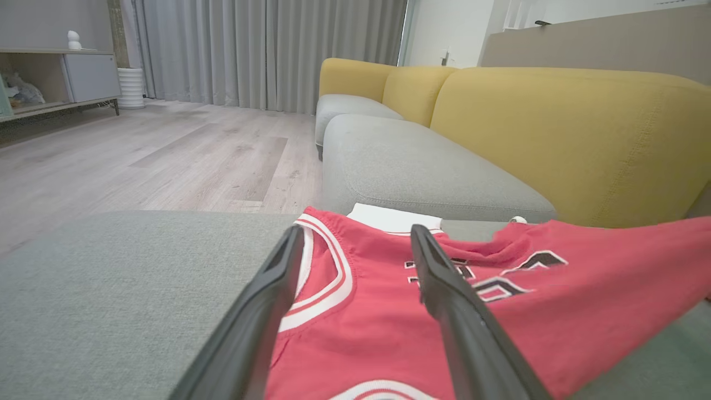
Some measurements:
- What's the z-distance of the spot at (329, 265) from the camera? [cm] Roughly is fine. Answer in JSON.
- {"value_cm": 27}
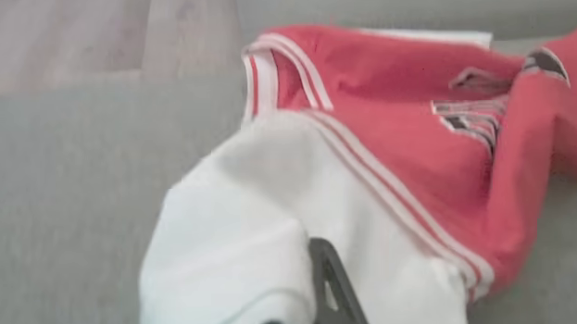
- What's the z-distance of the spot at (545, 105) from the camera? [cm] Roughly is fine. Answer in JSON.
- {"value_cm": 20}
